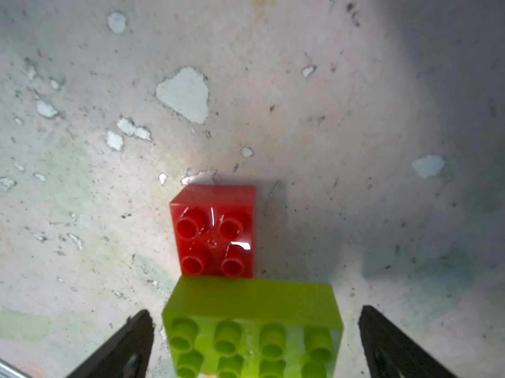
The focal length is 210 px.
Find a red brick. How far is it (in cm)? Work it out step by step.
Pixel: (215, 232)
Edge pixels: (174, 229), (254, 231)
Size in pixels = sqrt((254 - 174)^2 + (231 - 229)^2) = 80 px
Actual size: about 3.1 cm
Distance from the camera = focal length * actual size / size in pixels = 210 * 3.1 / 80 = 8.1 cm
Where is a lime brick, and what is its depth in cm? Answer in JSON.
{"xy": [252, 327], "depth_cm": 7.8}
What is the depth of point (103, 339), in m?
0.145
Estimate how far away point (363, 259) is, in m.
0.105
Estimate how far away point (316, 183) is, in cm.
9.3
